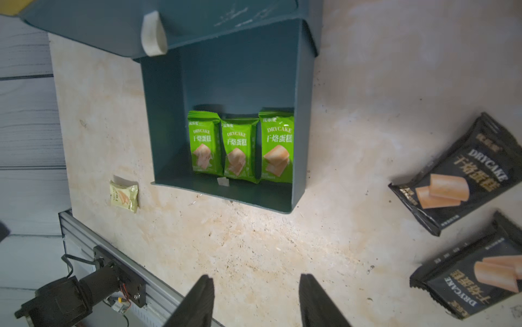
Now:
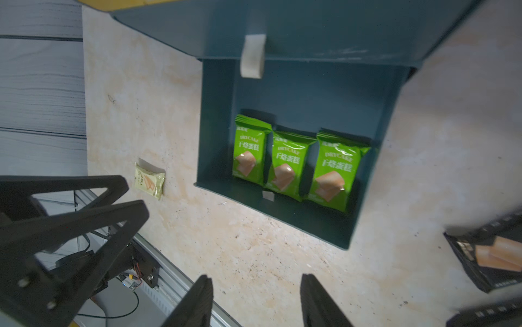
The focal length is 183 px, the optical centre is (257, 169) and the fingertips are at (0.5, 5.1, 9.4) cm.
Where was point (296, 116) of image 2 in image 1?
[241, 101]
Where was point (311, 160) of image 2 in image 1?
[258, 139]
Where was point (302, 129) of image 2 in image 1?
[248, 112]
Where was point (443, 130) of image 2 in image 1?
[367, 84]
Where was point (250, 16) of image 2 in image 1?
out of view
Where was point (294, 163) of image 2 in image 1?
[243, 145]
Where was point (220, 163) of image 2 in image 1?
[181, 163]
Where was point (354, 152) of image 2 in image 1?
[291, 121]
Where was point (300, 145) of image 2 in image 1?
[245, 126]
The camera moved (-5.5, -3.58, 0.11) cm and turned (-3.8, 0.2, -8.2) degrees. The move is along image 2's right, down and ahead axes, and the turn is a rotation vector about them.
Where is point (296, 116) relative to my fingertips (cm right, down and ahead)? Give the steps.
Match in image 1: (241, 101)
Lens distortion: small
Without the rotation = (241, 101) rotated by (3.8, -0.2, 8.2) degrees = (251, 85)
Shift in x = 251 - 296 = -45 px
Pixels from centre = 251 - 257 = -6 px
Depth = (focal length * move right - pixels from centre * move ahead) / shift = (183 * (-5.5) - (-6) * 0.11) / (-45) = (-1006.5 - (-0.66)) / (-45) = -1005.84 / (-45) = 22.4 cm
Right of the camera ~ 4.8 cm
Down from the camera ~ -6.0 cm
Offset = (right, down, depth) - fingertips = (4.8, -6.0, 22.4) - (0.5, 5.1, 9.4) = (4.3, -11.1, 13.0) cm
Is that point where the fingertips would close? no
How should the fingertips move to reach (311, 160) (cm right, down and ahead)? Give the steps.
Match in image 1: (258, 139)
Lens distortion: small
Without the rotation = (258, 139) rotated by (3.8, -0.2, 8.2) degrees = (263, 127)
Shift in x = 263 - 311 = -48 px
Pixels from centre = 263 - 257 = 6 px
Depth = (focal length * move right - pixels from centre * move ahead) / shift = (183 * (-5.5) - 6 * 0.11) / (-48) = (-1006.5 - 0.66) / (-48) = -1007.16 / (-48) = 21.0 cm
Right of the camera = (x - centre x) * depth / focal length = (311 - 257) * 21.0 / 183 = 6.2 cm
Down from the camera = (y - centre y) * depth / focal length = (160 - 169) * 21.0 / 183 = -1.0 cm
Offset = (right, down, depth) - fingertips = (6.2, -1.0, 21.0) - (0.5, 5.1, 9.4) = (5.7, -6.1, 11.6) cm
Is that point where the fingertips would close? no
